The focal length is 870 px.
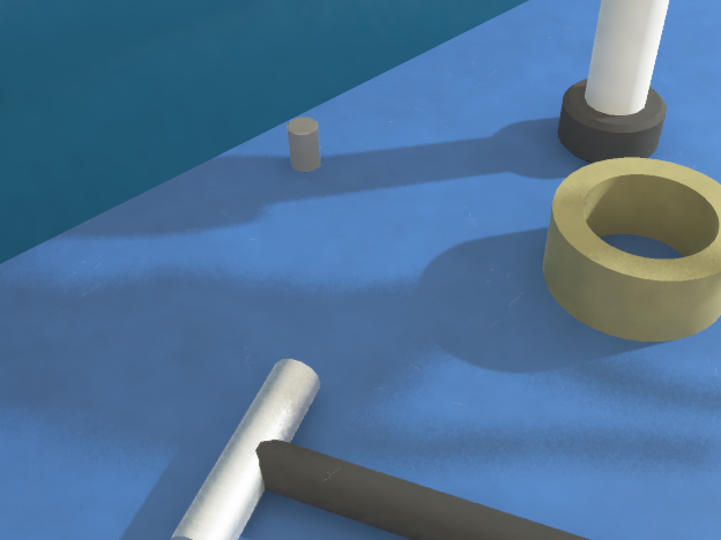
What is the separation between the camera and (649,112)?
59.8 centimetres

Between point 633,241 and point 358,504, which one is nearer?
point 358,504

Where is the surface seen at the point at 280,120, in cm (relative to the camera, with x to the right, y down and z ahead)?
(-8.6, -16.1, 93.5)

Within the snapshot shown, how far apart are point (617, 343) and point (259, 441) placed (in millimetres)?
212

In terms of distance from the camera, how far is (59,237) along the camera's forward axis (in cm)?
57.3

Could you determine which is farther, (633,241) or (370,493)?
(633,241)

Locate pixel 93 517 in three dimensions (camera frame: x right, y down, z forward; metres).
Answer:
(-0.130, 0.120, 0.421)

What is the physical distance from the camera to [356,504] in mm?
399

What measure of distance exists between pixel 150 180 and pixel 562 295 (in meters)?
0.486

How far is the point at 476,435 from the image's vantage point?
450mm

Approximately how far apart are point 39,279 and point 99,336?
2.72 inches

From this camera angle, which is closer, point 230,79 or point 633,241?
point 633,241

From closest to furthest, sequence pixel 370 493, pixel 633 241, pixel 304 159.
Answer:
pixel 370 493
pixel 633 241
pixel 304 159

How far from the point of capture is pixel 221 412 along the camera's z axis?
46.5cm

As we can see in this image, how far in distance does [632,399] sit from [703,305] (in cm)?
6.8

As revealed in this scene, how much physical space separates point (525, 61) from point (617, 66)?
15.5 centimetres

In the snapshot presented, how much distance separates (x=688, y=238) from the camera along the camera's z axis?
534mm

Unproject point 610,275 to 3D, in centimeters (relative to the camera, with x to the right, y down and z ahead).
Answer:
(13.5, 0.3, 47.0)

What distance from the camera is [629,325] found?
1.599ft

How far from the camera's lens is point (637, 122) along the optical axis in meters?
0.589

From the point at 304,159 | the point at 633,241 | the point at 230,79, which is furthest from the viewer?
the point at 230,79

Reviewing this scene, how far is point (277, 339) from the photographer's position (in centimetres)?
50.2

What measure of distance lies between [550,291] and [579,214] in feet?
0.168
